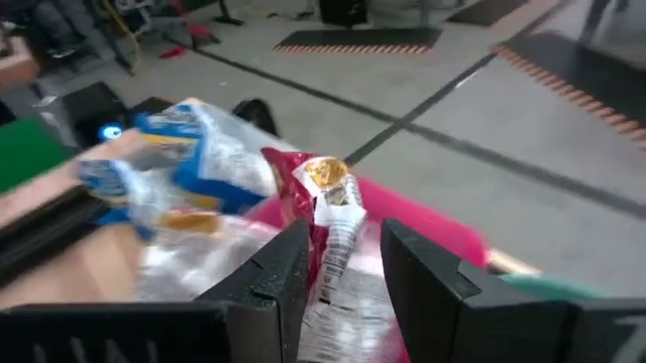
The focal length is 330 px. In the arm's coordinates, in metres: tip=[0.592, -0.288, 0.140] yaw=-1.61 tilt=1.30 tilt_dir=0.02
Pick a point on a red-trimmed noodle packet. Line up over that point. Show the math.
Red-trimmed noodle packet: pixel (328, 216)
Going straight down, the gripper lands at: (374, 337)
Offset right in the image ≈ -0.009 m
Offset up in the image ≈ 0.013 m
Image right, in the arm's axes = (cos(yaw), sin(yaw)) = (cos(-1.61), sin(-1.61)) = (-0.039, -0.999)
Image up, in the arm's axes = (-sin(yaw), cos(yaw)) = (0.999, -0.039)
Move = offset right × image right + offset up × image up = -0.009 × (-0.039, -0.999) + 0.013 × (0.999, -0.039) = (0.013, 0.008) m
Target = tip + move = (0.592, -0.288) + (0.013, 0.008) = (0.605, -0.280) m
Length of the move = √(0.013² + 0.008²) = 0.015 m
Lined up before moving (within 0.02 m)? 0.015 < 0.02, so yes
